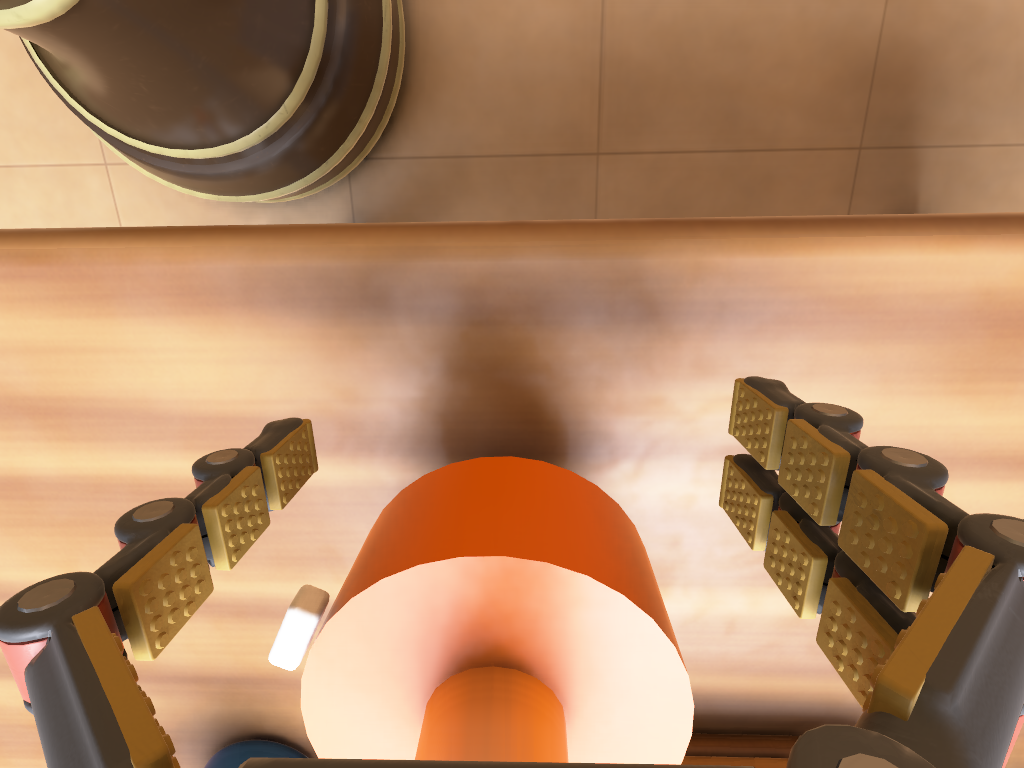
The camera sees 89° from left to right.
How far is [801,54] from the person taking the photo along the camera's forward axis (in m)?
0.86

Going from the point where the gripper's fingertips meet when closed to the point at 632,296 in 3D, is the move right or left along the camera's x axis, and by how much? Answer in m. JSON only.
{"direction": "right", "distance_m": 0.045}

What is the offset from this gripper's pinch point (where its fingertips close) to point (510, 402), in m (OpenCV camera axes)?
(-0.003, -0.011, 0.049)

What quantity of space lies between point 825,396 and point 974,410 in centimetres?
6.1

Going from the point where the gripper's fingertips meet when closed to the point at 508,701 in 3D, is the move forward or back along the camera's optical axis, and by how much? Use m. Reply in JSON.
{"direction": "back", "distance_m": 0.050}

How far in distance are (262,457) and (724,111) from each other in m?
0.99

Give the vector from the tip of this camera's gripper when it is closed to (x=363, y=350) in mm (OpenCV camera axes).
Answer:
(-63, -33, 44)

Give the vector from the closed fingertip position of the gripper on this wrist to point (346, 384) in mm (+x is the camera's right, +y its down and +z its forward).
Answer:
(-71, -19, 49)

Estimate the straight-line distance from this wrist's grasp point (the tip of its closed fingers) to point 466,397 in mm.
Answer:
55

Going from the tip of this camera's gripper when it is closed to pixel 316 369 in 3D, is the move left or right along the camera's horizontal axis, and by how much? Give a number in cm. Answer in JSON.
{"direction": "left", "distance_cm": 8.3}

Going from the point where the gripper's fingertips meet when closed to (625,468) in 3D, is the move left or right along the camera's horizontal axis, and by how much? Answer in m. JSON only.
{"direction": "right", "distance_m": 0.047}

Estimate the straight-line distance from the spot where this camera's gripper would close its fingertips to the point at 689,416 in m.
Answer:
0.09

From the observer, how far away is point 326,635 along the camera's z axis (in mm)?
125

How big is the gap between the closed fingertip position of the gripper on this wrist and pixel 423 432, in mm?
68

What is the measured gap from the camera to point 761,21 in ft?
2.77

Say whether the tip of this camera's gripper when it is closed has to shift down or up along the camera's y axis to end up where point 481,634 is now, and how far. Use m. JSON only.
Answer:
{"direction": "down", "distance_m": 0.041}

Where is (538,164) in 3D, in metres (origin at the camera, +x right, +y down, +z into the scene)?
(0.047, -0.392, 0.925)

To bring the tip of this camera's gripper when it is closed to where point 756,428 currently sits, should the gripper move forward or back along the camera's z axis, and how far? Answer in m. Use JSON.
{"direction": "back", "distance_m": 0.025}

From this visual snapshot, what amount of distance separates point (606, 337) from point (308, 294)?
12.0 centimetres

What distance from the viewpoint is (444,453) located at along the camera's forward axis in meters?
0.23
